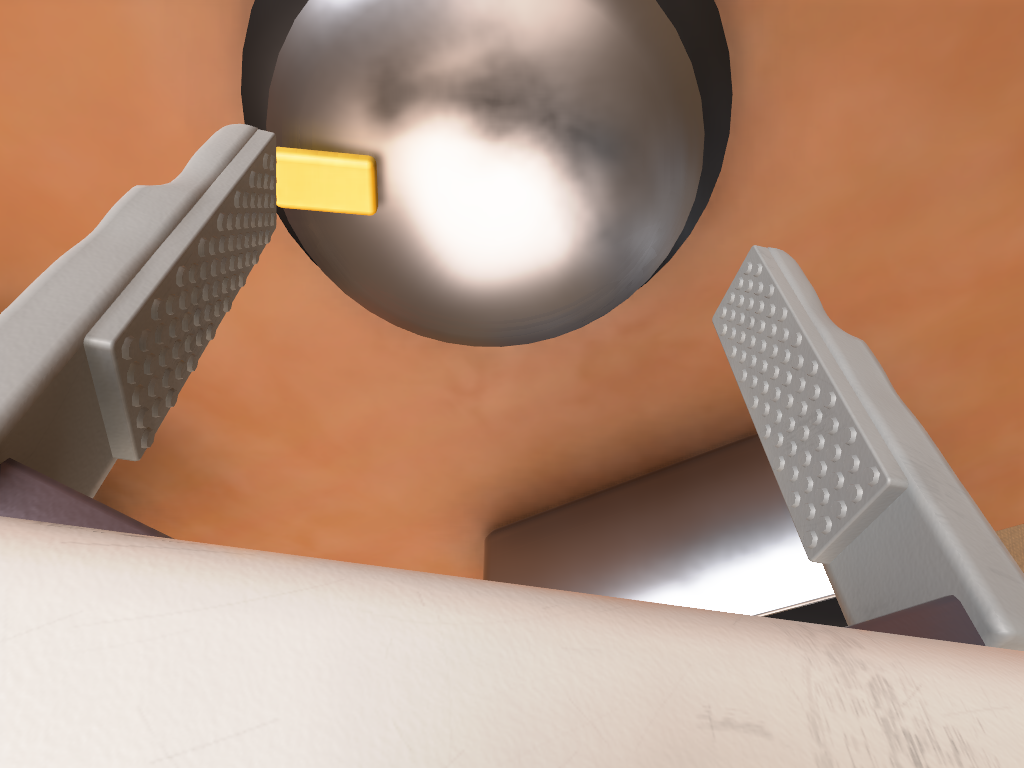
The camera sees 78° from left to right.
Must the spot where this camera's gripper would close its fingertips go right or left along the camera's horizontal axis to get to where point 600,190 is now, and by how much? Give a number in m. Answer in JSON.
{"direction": "right", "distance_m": 0.024}

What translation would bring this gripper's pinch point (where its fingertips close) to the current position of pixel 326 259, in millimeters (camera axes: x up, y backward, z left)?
(5, -53, 59)

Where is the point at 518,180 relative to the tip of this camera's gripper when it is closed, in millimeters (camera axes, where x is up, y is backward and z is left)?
(23, -31, -1)

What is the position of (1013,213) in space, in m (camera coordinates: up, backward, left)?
(0.063, -0.234, -0.186)

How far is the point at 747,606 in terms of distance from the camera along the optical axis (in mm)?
256

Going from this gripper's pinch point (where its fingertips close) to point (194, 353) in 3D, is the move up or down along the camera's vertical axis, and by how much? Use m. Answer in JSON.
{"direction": "down", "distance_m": 0.028}

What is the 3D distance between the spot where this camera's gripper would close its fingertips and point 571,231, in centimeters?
4.7

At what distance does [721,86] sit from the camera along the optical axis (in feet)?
0.609

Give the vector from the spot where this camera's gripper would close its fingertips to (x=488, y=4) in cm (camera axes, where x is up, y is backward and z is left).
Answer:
(5.5, -0.5, 0.7)

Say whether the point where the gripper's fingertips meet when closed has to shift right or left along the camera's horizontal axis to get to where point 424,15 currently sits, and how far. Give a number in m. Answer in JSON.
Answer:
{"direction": "left", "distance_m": 0.022}

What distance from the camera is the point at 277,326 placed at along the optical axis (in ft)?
0.875

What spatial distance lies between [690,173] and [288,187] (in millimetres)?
112

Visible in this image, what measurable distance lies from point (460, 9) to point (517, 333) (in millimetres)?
97

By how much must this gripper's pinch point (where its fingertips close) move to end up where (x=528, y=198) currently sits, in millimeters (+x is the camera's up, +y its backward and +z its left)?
(19, -34, -3)

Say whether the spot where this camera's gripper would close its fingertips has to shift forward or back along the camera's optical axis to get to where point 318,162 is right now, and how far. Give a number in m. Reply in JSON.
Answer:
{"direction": "forward", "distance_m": 0.023}

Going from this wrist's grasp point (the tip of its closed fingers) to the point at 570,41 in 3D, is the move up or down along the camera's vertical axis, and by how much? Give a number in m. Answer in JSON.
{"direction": "up", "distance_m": 0.049}

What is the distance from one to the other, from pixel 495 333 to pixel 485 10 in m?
0.095

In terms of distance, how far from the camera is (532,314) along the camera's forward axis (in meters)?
0.206

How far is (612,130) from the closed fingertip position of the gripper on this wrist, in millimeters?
48

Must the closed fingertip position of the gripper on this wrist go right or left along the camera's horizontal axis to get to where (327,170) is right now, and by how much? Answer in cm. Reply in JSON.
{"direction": "left", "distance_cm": 5.0}
